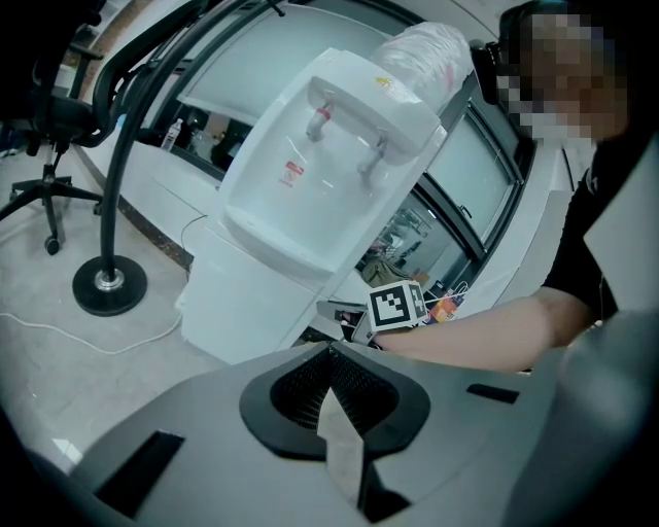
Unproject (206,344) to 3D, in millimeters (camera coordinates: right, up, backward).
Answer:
(-353, -235, -356)

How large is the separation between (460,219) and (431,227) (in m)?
0.255

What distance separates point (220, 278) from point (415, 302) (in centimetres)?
36.8

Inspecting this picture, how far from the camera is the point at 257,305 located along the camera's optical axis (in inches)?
12.55

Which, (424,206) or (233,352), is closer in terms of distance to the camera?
(233,352)

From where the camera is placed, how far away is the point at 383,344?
0.213 m

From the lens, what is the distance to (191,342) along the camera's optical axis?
356 millimetres

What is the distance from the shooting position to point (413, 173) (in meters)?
0.252

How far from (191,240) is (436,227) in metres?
1.557

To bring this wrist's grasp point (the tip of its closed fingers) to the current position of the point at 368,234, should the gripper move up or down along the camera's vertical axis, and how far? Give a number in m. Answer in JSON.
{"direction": "up", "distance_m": 0.110}

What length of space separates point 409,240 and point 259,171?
1.177m

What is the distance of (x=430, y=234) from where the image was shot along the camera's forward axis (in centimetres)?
111.0

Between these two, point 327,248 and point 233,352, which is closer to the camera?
point 327,248

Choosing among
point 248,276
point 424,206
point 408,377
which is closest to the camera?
point 408,377

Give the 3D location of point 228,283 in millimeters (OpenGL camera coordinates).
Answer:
(-213, -42, -299)

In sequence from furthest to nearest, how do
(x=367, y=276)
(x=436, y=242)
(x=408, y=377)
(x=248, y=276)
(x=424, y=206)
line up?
1. (x=436, y=242)
2. (x=424, y=206)
3. (x=367, y=276)
4. (x=248, y=276)
5. (x=408, y=377)

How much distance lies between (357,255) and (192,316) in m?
0.448

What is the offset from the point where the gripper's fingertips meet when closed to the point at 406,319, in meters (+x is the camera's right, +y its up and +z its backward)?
(0.101, -0.025, -0.087)

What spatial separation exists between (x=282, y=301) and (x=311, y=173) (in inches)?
10.38

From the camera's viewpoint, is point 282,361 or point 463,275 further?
point 463,275

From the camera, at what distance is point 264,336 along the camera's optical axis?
34.9 cm

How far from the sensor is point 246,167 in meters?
0.233

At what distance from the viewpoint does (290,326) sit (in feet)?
1.131

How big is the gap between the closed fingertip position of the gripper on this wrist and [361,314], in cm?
14.5

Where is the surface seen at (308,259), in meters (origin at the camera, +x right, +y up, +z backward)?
(-0.035, 0.007, -0.274)

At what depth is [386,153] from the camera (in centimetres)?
25.6

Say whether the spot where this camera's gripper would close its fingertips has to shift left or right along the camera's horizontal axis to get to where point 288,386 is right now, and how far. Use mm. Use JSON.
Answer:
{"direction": "left", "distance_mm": 26}
